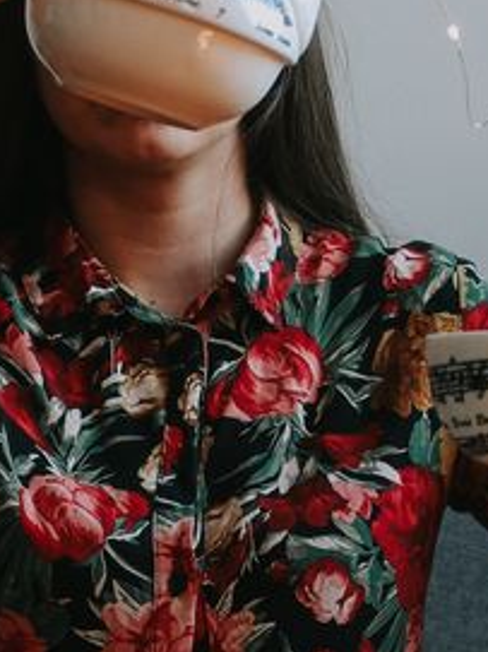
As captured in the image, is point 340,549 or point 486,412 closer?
point 486,412

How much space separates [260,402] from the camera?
1003mm

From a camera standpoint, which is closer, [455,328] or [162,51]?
[162,51]

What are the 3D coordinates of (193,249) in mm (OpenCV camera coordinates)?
(-29, -44, 1061)

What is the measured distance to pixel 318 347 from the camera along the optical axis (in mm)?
1044

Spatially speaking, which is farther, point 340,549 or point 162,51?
point 340,549

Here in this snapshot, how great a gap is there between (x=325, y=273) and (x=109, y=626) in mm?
260

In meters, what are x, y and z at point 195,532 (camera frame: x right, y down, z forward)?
(-0.02, 0.11, 0.95)

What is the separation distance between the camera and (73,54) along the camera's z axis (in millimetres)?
722

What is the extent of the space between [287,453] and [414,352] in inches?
4.0

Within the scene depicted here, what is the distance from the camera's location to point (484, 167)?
5.60ft

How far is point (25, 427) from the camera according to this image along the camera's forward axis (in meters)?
0.97

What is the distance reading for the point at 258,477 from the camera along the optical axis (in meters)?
0.98

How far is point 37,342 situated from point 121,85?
0.32 meters

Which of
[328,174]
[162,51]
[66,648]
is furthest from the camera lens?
[328,174]

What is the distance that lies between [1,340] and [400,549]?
242 mm

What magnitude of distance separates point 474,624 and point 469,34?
569 millimetres

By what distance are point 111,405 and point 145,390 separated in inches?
0.8

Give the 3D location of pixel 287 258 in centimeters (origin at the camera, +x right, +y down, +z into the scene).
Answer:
(2, -4, 107)

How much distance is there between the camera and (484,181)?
171cm

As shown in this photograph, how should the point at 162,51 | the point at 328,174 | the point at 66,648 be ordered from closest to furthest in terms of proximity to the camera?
the point at 162,51 < the point at 66,648 < the point at 328,174

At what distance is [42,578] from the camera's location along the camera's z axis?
36.7 inches

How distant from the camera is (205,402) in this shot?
99cm
